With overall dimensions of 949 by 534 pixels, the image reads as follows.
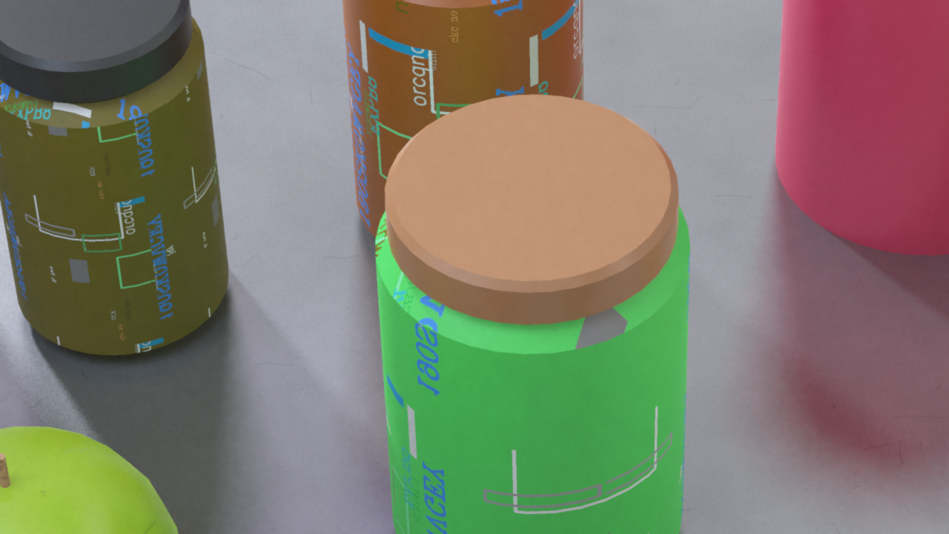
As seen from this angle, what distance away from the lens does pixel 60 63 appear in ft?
2.806

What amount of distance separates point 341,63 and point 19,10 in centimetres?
17.9

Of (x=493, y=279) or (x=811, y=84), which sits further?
(x=811, y=84)

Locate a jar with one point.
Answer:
[534, 323]

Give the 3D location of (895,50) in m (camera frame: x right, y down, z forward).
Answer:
(0.121, -0.062, 0.905)

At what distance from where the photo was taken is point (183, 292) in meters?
0.920

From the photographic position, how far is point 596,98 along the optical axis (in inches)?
39.93

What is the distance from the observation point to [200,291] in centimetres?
92.7

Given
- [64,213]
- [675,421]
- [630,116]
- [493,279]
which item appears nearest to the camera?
[493,279]

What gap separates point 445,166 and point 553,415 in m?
0.069

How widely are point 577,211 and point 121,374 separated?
0.649 feet

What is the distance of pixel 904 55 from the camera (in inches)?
35.64

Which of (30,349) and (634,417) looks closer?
(634,417)

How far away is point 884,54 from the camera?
90.8cm

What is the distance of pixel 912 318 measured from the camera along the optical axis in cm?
93.7

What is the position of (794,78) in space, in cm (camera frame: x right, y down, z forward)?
(9.6, -5.7, 94.6)

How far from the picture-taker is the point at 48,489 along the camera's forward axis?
79.2 cm

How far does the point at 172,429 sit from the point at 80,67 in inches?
4.64
